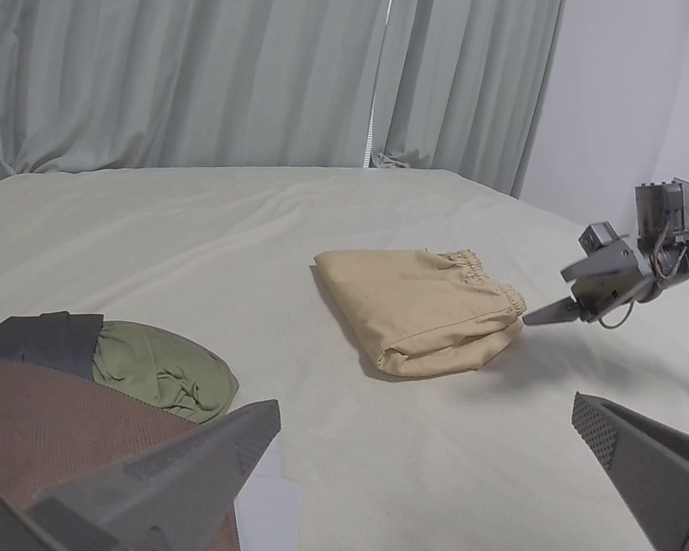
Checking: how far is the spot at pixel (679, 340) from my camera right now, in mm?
Approx. 365 mm.
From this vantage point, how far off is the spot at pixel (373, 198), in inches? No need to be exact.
Approx. 37 in.
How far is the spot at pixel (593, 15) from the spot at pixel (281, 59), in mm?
Approx. 2036 mm.
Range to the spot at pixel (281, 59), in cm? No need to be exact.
Approx. 100 cm.
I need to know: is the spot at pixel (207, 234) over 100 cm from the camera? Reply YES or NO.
NO.
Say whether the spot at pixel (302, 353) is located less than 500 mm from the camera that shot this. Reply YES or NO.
YES.
